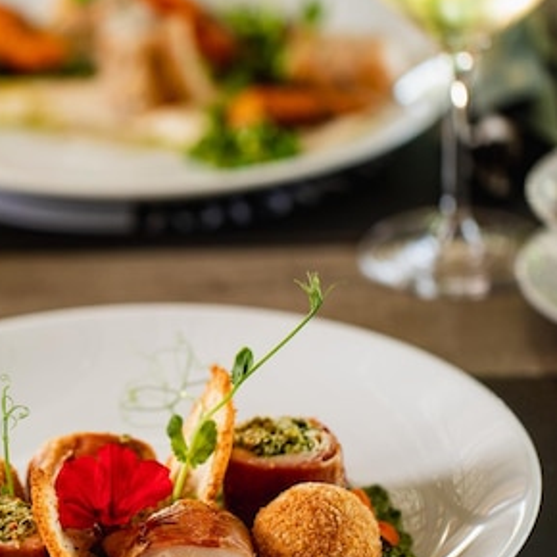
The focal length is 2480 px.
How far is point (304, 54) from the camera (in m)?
1.382
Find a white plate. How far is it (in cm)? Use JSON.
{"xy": [162, 169], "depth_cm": 127.2}
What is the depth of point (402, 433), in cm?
94.0
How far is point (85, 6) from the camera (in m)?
1.486
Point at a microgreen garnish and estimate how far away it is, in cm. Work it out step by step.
Pixel: (239, 377)
Edges: (173, 494), (319, 279)
Size in the image = sqrt((319 - 173)^2 + (494 - 279)^2) = 260 px
Real size: about 8.9 cm
Depth = focal length * real size / size in the image = 2480 * 8.9 / 260 = 84.9 cm
